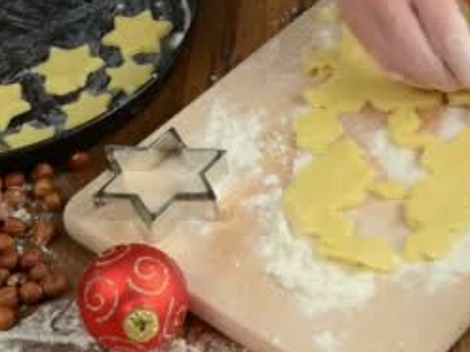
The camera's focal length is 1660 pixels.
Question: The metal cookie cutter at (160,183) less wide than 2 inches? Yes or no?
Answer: No.

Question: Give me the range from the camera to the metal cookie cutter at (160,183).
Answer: Roughly 1.041 meters from the viewpoint.

